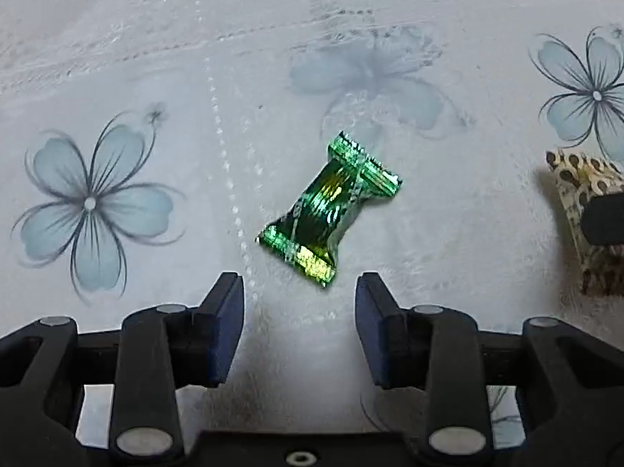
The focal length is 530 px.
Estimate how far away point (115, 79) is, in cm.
24.2
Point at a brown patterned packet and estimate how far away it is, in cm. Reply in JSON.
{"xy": [620, 268], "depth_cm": 18.1}
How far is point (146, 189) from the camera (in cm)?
22.5
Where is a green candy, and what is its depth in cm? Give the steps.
Pixel: (307, 236)
Edge pixels: (289, 264), (372, 158)
Size in the image = sqrt((372 - 289)^2 + (264 - 158)^2) = 135 px
Actual size ≈ 5.6 cm
Depth = focal length * actual size / size in the image = 530 * 5.6 / 135 = 22.0 cm
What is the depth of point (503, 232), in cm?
22.3
